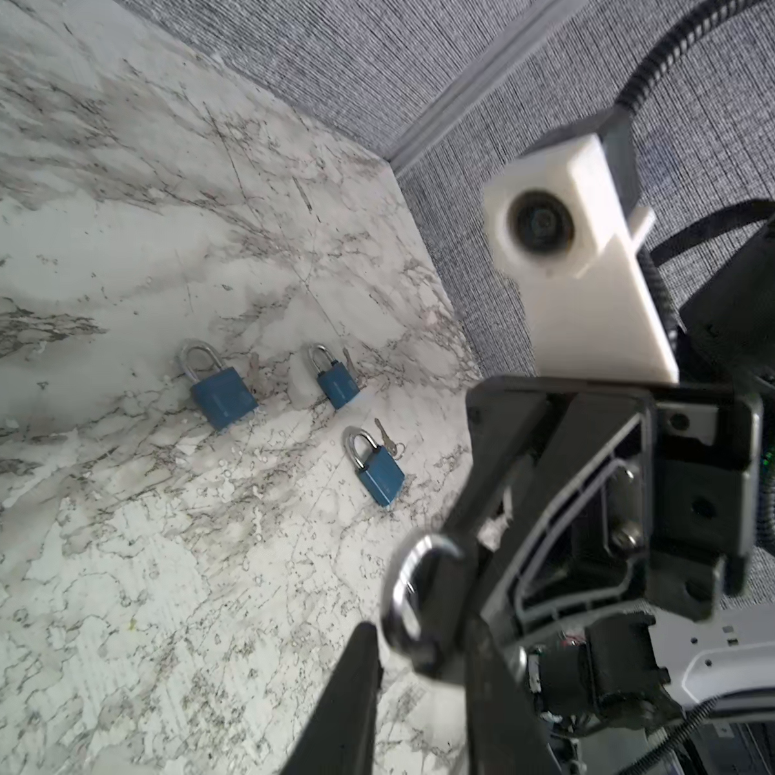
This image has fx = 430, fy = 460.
1. how far is the hand from the blue padlock at (x=338, y=383) at the finger tips
(Unit: meters) Format: JSON
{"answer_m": 0.335}
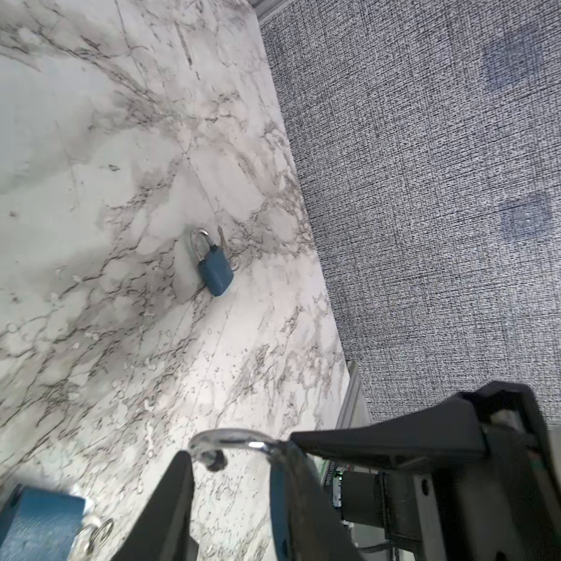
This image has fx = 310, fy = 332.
2. how far is the hand from the blue metal padlock at (x=215, y=271) at the finger tips
(Unit: meters) Format: JSON
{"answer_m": 0.219}
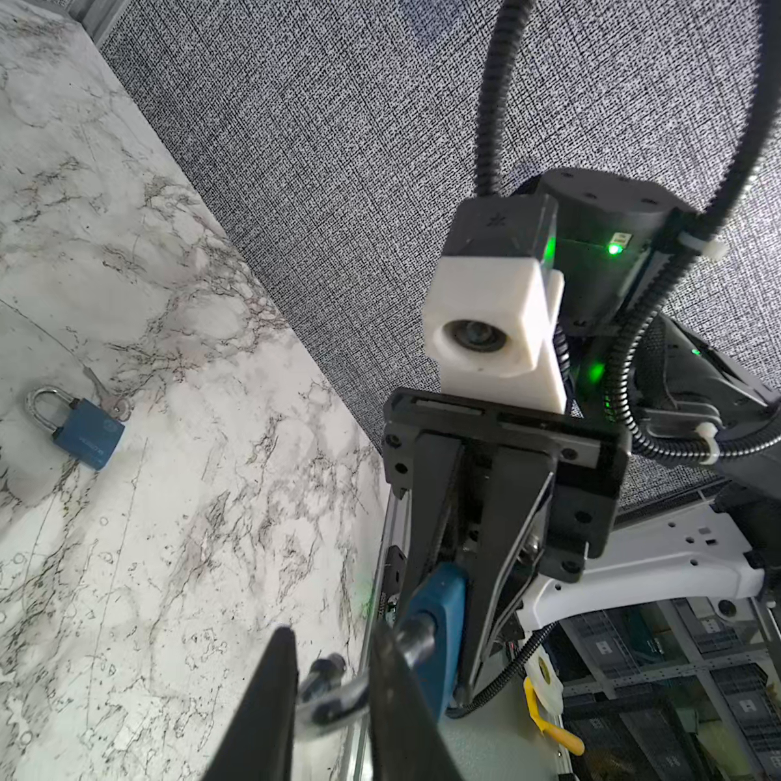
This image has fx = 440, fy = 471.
3. how far is the hand from the blue metal padlock at (x=87, y=435) at the finger tips
(Unit: meters) Format: JSON
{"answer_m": 0.260}
